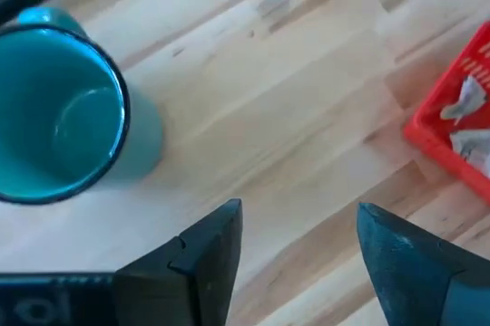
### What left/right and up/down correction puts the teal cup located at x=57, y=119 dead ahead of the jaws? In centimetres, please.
20.2 left / 0.7 up

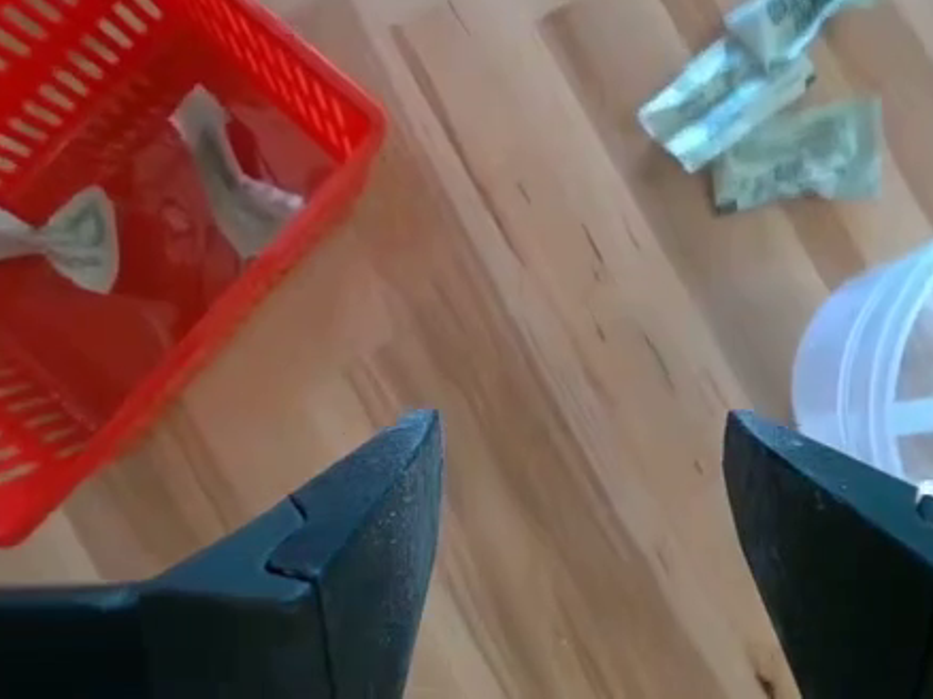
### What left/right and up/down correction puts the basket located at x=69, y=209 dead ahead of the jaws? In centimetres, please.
15.8 left / 1.1 up

